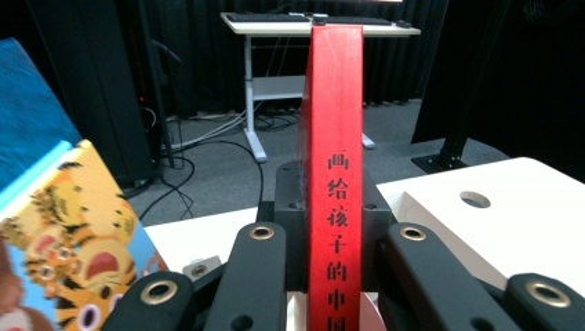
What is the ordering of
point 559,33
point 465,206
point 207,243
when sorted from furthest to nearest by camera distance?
point 559,33
point 465,206
point 207,243

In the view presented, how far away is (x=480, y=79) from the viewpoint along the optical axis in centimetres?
146.1

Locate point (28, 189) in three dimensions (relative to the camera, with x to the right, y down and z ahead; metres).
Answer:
(-0.082, 0.007, 0.092)

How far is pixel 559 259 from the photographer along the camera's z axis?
409 millimetres

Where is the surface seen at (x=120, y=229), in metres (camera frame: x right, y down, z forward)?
(-0.074, 0.028, 0.128)

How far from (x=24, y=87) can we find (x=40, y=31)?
48.52 inches

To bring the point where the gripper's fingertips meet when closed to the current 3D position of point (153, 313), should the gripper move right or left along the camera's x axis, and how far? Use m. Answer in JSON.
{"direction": "left", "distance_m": 0.033}

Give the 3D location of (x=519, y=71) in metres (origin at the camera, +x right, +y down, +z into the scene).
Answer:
(1.005, -0.419, 1.315)

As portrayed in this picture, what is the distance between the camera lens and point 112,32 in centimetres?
112.4

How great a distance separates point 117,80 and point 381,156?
1.480 meters

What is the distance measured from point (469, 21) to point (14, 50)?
5.504 ft

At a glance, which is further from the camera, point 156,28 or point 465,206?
point 156,28

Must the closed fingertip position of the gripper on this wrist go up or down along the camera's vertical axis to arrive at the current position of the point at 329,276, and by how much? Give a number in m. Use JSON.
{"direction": "down", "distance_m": 0.019}

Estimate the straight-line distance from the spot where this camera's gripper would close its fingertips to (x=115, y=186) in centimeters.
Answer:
8.8

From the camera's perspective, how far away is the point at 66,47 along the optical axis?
1.058m

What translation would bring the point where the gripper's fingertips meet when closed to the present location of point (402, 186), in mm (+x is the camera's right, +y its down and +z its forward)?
(187, 31, 424)

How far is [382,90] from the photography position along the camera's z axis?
8.376ft

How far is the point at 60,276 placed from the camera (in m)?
0.095

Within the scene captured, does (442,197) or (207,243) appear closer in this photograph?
(207,243)

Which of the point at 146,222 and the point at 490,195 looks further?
the point at 146,222

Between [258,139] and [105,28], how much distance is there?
103.2cm

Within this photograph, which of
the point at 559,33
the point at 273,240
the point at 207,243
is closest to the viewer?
the point at 273,240

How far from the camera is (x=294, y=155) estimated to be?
1892 millimetres

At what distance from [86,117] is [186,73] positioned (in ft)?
3.074

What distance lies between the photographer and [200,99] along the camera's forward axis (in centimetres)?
219.2

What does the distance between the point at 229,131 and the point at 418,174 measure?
127.8 centimetres

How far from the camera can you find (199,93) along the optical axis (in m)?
2.163
